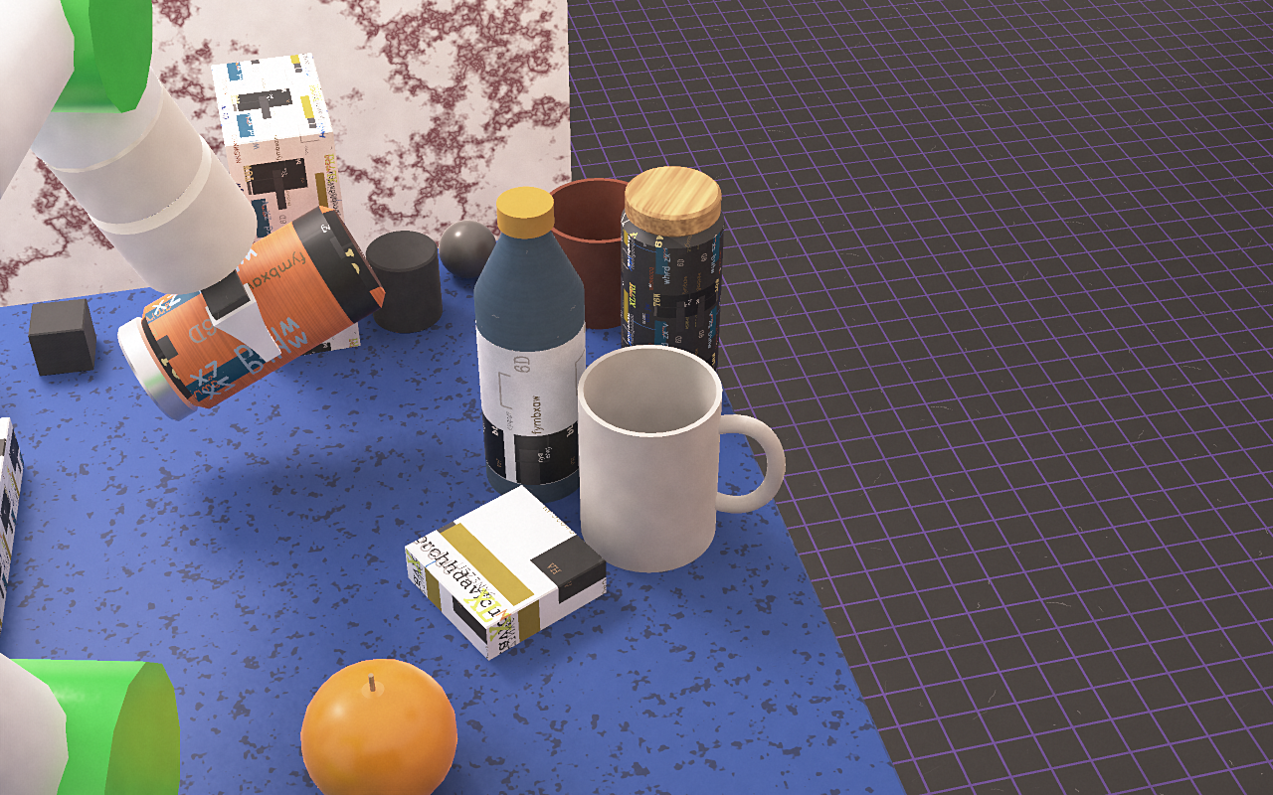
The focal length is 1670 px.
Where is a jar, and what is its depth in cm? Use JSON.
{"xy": [672, 261], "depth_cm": 96.5}
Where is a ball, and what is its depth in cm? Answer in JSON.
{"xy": [465, 247], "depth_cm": 111.4}
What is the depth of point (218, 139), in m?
1.442
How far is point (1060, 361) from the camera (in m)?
2.064
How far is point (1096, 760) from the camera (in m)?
1.594
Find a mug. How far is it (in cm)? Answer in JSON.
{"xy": [661, 475], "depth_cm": 88.2}
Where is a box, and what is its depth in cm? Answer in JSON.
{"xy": [505, 570], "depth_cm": 89.3}
